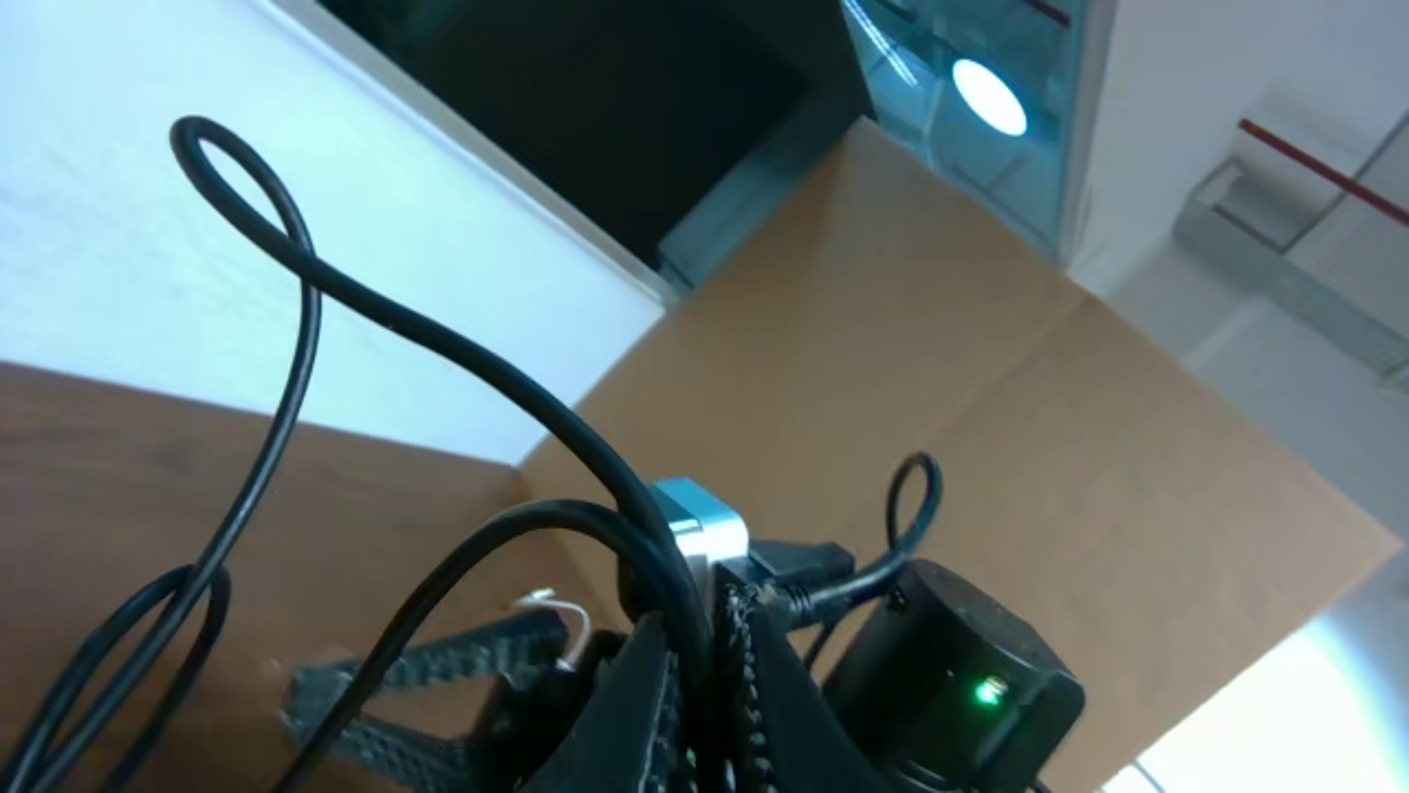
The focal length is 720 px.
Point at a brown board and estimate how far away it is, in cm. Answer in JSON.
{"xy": [883, 340], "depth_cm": 95.5}
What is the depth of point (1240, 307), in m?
2.804
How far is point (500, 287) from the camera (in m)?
0.864
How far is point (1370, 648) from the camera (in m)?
2.216
